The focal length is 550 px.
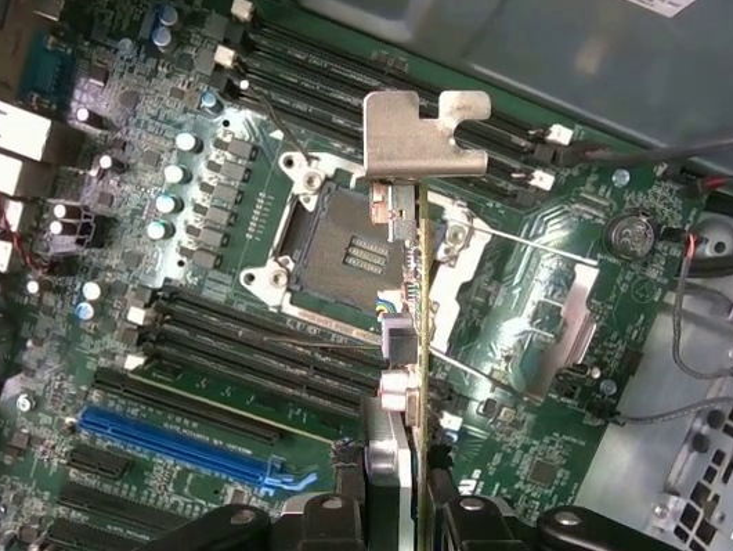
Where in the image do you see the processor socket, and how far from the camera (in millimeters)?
[350,248], 252 millimeters

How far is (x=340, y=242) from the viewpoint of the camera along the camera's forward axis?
251 millimetres

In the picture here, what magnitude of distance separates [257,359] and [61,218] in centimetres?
10.7

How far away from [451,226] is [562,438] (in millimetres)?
121

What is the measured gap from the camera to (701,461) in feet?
0.93

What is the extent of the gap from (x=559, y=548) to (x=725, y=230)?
244 mm

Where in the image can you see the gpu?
(423, 298)

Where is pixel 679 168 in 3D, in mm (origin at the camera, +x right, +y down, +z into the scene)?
(143, -49, 251)

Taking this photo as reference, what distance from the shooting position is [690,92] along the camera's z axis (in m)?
0.19

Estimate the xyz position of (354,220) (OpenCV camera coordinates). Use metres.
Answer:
(-0.005, -0.025, 0.250)

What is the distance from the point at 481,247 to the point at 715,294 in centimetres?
13.5

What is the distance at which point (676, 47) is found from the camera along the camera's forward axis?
6.50 inches

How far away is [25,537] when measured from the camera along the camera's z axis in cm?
25.9

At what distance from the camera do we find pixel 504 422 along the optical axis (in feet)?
0.87

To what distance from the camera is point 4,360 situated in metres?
0.25

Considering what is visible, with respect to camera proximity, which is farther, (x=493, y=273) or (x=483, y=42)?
(x=493, y=273)

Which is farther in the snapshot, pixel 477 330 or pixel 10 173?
pixel 477 330

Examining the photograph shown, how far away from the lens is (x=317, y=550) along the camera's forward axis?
8.6 centimetres

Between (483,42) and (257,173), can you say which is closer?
(483,42)
